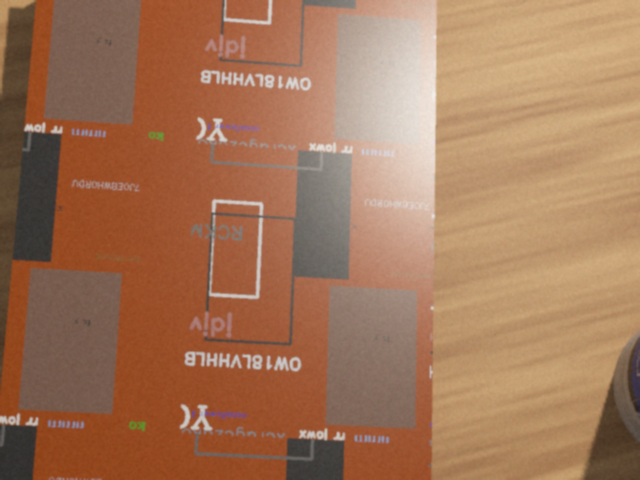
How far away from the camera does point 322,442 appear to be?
44.5cm

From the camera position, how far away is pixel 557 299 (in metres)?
0.494

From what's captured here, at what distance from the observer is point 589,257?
0.499m

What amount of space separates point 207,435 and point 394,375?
0.198 feet

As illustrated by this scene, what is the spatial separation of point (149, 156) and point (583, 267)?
0.498ft

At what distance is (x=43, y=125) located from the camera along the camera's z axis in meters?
0.461

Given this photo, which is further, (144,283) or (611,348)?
(611,348)

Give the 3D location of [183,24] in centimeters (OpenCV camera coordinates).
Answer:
(-4.4, -7.0, 47.6)

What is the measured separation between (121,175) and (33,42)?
52mm

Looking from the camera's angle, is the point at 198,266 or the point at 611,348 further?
the point at 611,348

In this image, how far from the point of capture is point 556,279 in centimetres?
49.6

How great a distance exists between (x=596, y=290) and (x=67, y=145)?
0.599 feet

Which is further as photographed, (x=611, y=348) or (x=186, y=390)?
(x=611, y=348)

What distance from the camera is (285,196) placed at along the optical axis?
18.27 inches

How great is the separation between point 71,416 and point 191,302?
0.050m

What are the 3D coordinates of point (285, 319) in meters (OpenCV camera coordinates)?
(-0.011, 0.025, 0.453)

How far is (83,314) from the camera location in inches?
17.58

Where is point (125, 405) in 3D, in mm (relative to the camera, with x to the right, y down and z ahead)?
(-58, 50, 441)

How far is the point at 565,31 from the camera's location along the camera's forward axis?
521 mm

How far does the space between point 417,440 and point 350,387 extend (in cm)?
2.6

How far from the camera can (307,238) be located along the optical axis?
0.461m
